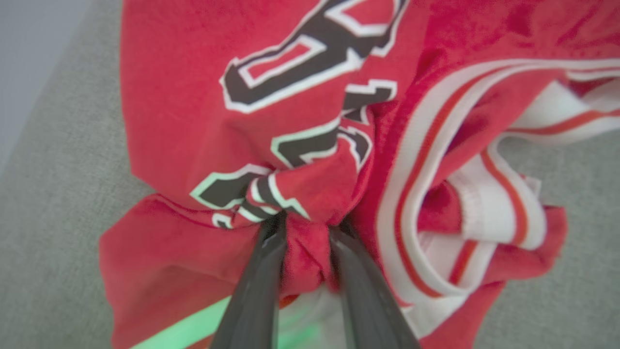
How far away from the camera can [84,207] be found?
0.126 m

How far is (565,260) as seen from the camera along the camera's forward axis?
111 mm

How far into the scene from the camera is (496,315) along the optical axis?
106 millimetres

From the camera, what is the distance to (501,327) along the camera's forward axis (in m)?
0.106

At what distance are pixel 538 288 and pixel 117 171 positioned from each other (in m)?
0.223

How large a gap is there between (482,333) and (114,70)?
0.810 feet

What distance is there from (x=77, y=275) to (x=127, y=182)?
5.4 cm

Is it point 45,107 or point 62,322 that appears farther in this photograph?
point 45,107

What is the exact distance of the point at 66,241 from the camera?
0.405ft

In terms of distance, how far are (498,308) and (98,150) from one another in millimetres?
223

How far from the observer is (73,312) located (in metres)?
0.115

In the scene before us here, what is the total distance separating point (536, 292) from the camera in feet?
0.356

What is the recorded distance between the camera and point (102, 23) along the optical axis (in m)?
0.155

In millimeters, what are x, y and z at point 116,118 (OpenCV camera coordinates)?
(-112, -29, 137)

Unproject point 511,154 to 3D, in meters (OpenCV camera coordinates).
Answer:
(0.103, -0.007, 0.119)

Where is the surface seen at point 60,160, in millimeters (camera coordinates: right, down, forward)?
(-146, -4, 135)

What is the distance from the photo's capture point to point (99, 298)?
0.115 m
